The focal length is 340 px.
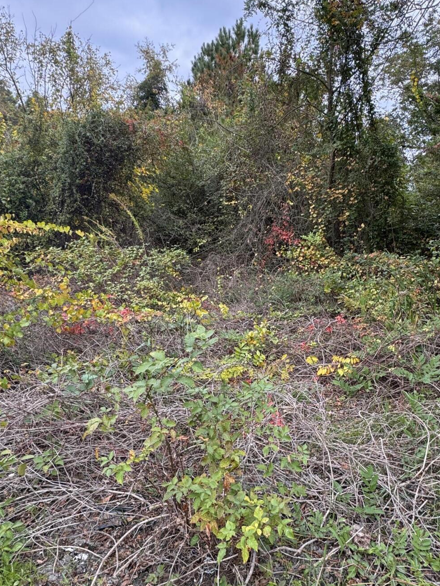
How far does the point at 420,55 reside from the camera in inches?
221

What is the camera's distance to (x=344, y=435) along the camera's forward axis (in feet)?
6.33

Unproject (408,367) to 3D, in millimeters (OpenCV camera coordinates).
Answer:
(1474, 590, 2471)

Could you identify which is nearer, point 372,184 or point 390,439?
point 390,439

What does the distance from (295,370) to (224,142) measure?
203 inches

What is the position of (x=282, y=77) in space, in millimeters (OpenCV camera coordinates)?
(1039, -3448, 5622)

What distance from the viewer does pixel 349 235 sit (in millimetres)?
5292

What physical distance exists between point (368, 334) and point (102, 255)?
13.0 ft

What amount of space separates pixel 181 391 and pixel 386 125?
545 centimetres

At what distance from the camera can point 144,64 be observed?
10639mm

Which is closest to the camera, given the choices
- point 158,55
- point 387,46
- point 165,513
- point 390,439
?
point 165,513

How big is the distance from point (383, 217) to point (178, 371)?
194 inches

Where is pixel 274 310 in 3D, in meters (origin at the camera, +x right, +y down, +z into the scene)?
(0.65, 0.22, 3.90)

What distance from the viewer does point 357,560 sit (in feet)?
4.20

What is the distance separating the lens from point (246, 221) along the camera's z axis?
591 cm

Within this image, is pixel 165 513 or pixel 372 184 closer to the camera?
pixel 165 513

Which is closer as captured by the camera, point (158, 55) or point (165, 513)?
point (165, 513)

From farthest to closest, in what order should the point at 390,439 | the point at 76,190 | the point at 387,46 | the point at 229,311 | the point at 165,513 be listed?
1. the point at 76,190
2. the point at 387,46
3. the point at 229,311
4. the point at 390,439
5. the point at 165,513

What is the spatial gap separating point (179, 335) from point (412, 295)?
2335 mm

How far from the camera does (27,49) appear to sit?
8.70 metres

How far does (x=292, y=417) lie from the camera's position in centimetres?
205

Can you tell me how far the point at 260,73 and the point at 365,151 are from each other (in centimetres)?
223

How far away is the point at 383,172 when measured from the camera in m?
5.08
